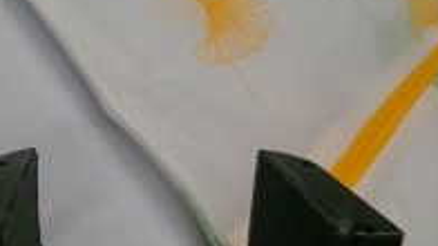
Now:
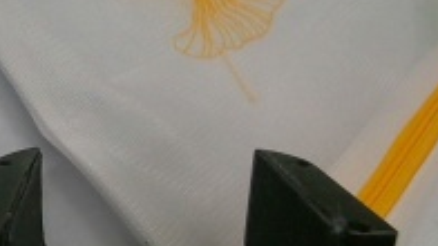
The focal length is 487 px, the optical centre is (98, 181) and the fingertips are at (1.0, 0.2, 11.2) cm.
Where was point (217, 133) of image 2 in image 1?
[229, 118]
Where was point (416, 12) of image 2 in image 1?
[375, 35]
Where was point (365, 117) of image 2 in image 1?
[337, 112]
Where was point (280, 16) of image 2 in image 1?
[271, 35]
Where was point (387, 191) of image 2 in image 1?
[355, 167]
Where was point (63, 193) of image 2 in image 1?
[119, 157]
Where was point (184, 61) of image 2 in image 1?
[203, 65]
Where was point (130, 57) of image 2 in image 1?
[164, 61]
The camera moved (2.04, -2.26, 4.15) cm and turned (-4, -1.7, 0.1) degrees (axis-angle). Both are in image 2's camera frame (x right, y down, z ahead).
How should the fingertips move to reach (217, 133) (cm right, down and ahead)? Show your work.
Same point in image 1: (229, 118)
Lens distortion: small
With the camera's turn undone = (229, 118) rotated by (4, 1.7, -0.1) degrees = (246, 82)
Disparity in y = 82 - 133 = -51 px
Pixels from centre = 82 - 181 = -99 px
Depth = (focal length * move down - pixels from centre * move ahead) / disparity = (487 * (-2.26) - (-99) * 4.15) / (-51) = (-1100.62 - (-410.85)) / (-51) = -689.77 / (-51) = 13.5 cm
Right of the camera = (x - centre x) * depth / focal length = (217 - 98) * 13.5 / 487 = 3.3 cm
Down from the camera = (y - centre y) * depth / focal length = (133 - 181) * 13.5 / 487 = -1.3 cm
Offset = (right, down, depth) - fingertips = (3.3, -1.3, 13.5) - (1.0, 0.2, 11.2) = (2.3, -1.5, 2.3) cm
If I closed now, would that point be between the fingertips? no
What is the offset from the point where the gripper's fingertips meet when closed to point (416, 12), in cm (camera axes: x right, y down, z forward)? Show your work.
Same point in image 1: (375, 35)
Lens distortion: small
With the camera's turn undone = (375, 35) rotated by (4, 1.7, -0.1) degrees = (401, -6)
Disparity in y = -6 - 12 = -18 px
Pixels from centre = -6 - 181 = -187 px
Depth = (focal length * move down - pixels from centre * move ahead) / disparity = (487 * (-2.26) - (-187) * 4.15) / (-18) = (-1100.62 - (-776.05)) / (-18) = -324.57 / (-18) = 18.0 cm
Right of the camera ~ 11.9 cm
Down from the camera ~ -6.3 cm
Offset = (right, down, depth) - fingertips = (11.9, -6.3, 18.0) - (1.0, 0.2, 11.2) = (10.9, -6.5, 6.8) cm
If I closed now, would that point be between the fingertips? no
